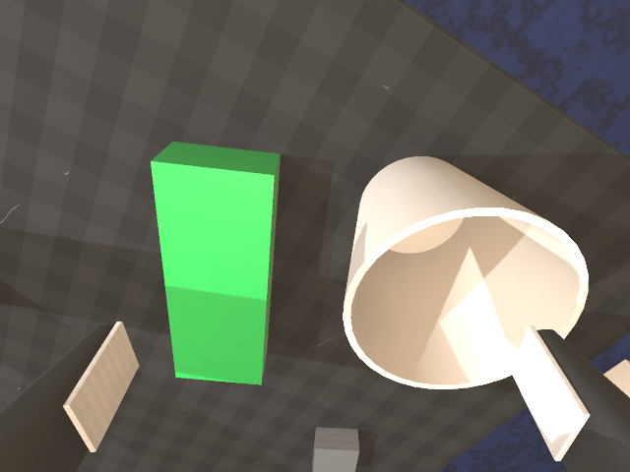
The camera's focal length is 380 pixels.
For my depth test, please say which of the block at column 217, row 257 and the point at column 429, row 431 is the farther object.
Answer: point at column 429, row 431
From the camera, how far is the cup at column 453, row 277? Measure in metres.
Answer: 0.210
closer to camera: the point at column 602, row 298 or the point at column 392, row 360?
Answer: point at column 392, row 360
